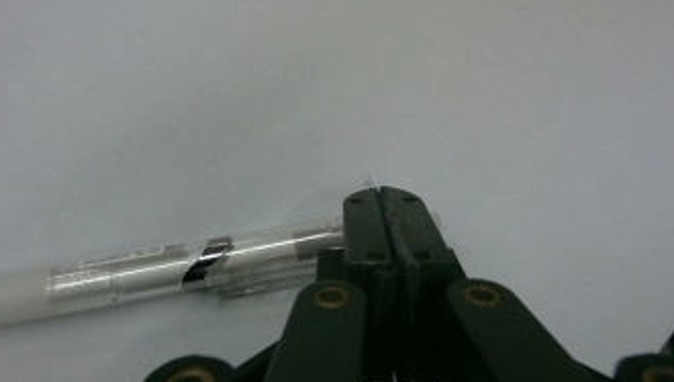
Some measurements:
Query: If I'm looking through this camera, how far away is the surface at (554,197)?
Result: About 12.5cm
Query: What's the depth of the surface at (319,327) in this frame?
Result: About 5.7cm
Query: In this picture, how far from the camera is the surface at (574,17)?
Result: About 15.1cm
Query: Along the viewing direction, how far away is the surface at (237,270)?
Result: About 11.2cm
